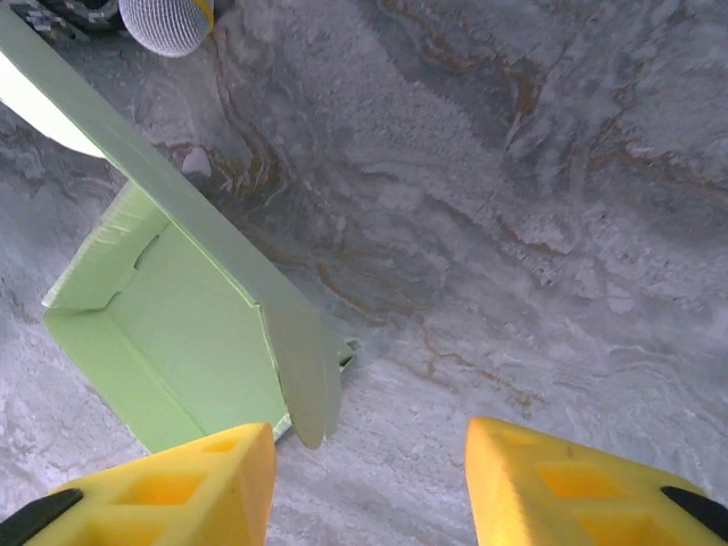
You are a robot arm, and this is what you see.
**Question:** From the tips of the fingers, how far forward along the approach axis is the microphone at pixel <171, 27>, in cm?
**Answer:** Roughly 21.6 centimeters ahead of the tips.

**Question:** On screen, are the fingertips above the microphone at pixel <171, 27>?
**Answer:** No.

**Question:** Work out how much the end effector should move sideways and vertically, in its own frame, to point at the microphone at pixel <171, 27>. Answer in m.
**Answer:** Shift 0.111 meters left and 0.092 meters up.

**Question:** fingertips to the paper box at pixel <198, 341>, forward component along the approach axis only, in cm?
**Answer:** Looks like 16.1 centimeters.

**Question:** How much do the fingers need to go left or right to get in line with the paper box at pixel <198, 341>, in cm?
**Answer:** I'd say 10.4 centimeters left.

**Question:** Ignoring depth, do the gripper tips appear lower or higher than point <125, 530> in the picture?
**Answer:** The gripper tips are higher in the picture.

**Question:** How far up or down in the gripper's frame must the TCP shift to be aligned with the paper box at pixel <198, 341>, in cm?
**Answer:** You'd move 8.3 centimeters down.

